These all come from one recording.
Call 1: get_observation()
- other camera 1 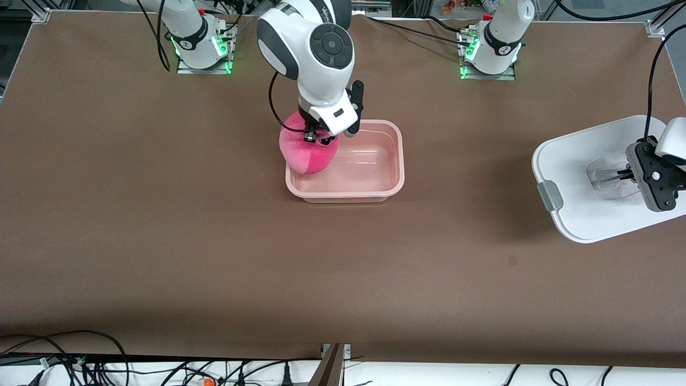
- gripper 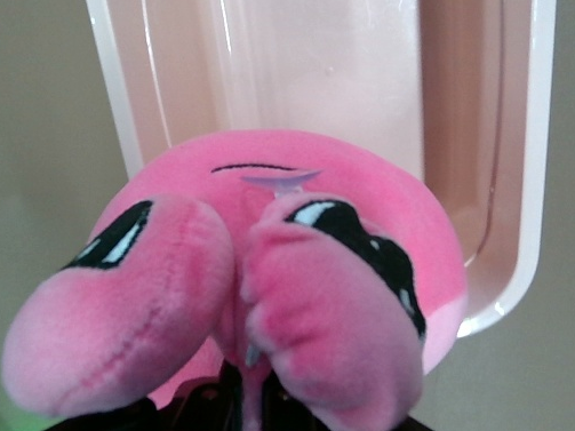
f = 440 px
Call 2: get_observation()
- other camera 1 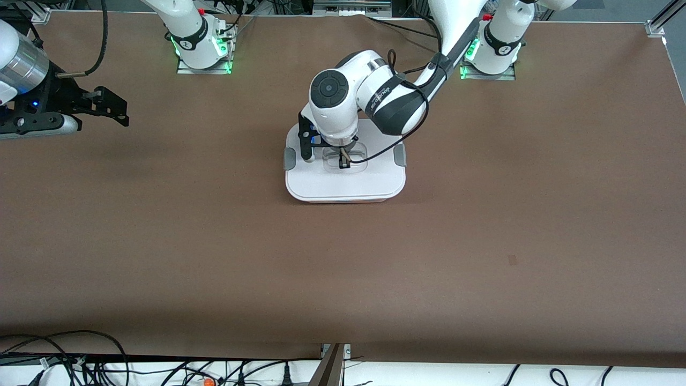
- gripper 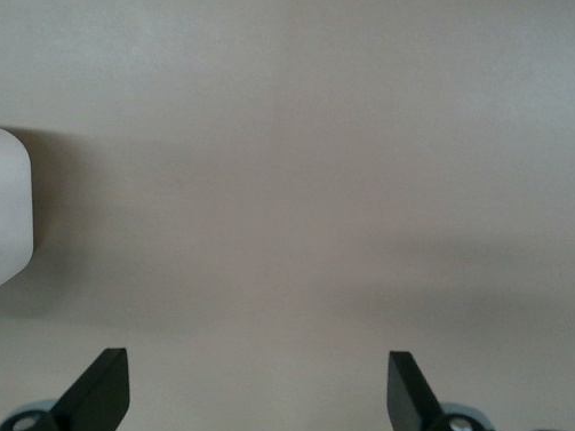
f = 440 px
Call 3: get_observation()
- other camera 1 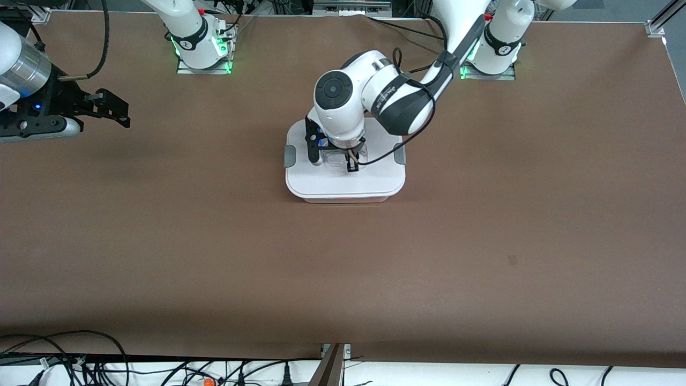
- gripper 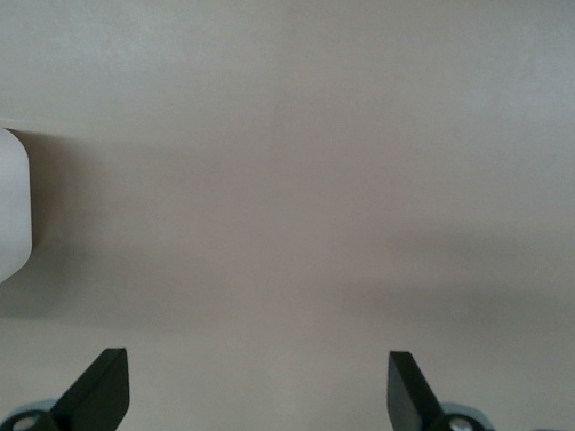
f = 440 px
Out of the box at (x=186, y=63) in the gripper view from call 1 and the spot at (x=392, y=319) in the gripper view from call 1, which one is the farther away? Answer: The box at (x=186, y=63) in the gripper view from call 1.
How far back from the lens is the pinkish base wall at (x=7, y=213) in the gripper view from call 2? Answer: 516 mm.
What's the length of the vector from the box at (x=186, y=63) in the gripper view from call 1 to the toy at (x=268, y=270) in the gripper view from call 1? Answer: 267 mm.
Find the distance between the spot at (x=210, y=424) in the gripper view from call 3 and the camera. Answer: 653 mm.
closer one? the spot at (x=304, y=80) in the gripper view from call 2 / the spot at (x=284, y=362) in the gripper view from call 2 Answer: The spot at (x=304, y=80) in the gripper view from call 2.
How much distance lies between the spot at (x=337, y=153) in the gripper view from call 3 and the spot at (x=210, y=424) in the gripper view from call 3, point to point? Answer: 432 mm.
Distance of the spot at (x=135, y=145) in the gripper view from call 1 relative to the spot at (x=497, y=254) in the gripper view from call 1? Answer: 235 mm.
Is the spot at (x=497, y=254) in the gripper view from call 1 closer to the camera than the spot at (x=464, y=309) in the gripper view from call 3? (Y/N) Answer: Y.
